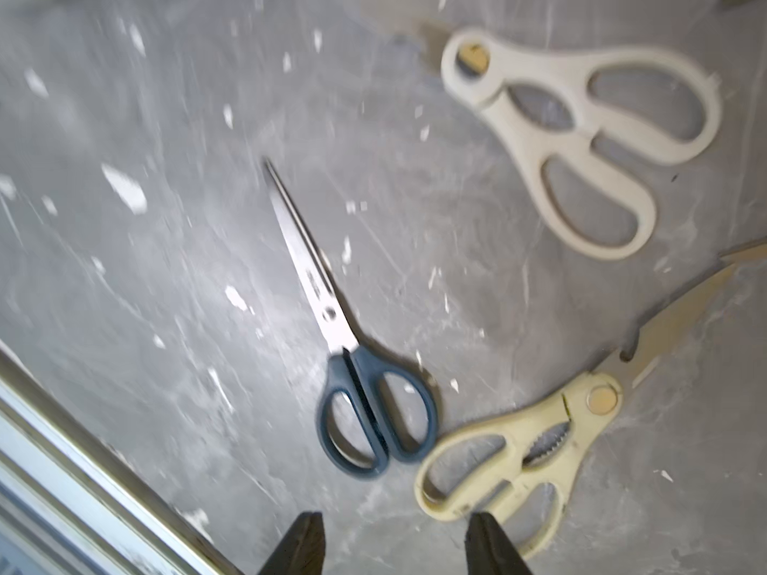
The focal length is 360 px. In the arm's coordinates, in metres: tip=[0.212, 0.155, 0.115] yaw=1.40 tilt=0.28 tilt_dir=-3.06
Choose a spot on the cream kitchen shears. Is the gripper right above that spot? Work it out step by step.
Cream kitchen shears: pixel (520, 452)
Going straight down, the gripper lands at: (404, 382)
Gap right in the image ≈ 0.065 m
Gap up in the image ≈ -0.035 m
Image right, in the arm's axes = (cos(yaw), sin(yaw)) = (cos(1.40), sin(1.40)) = (0.170, 0.985)
Image up, in the arm's axes = (-sin(yaw), cos(yaw)) = (-0.985, 0.170)
Move = gap right × image right + gap up × image up = 0.065 × (0.170, 0.985) + (-0.035) × (-0.985, 0.170) = (0.046, 0.058) m
Goal = tip + move = (0.212, 0.155) + (0.046, 0.058) = (0.258, 0.213) m
Length of the move = √(0.046² + 0.058²) = 0.074 m
Lined up (within 0.02 m)? 0.074 ≥ 0.02, so no
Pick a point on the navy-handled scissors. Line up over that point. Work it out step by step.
Navy-handled scissors: pixel (366, 403)
Going straight down, the gripper lands at: (404, 382)
Gap right in the image ≈ -0.021 m
Gap up in the image ≈ -0.014 m
Image right, in the arm's axes = (cos(yaw), sin(yaw)) = (cos(1.40), sin(1.40)) = (0.170, 0.985)
Image up, in the arm's axes = (-sin(yaw), cos(yaw)) = (-0.985, 0.170)
Move = gap right × image right + gap up × image up = -0.021 × (0.170, 0.985) + (-0.014) × (-0.985, 0.170) = (0.010, -0.023) m
Goal = tip + move = (0.212, 0.155) + (0.010, -0.023) = (0.222, 0.132) m
Length of the move = √(0.010² + (-0.023)²) = 0.025 m
Lined up before the move (within 0.02 m)? 0.025 ≥ 0.02, so no
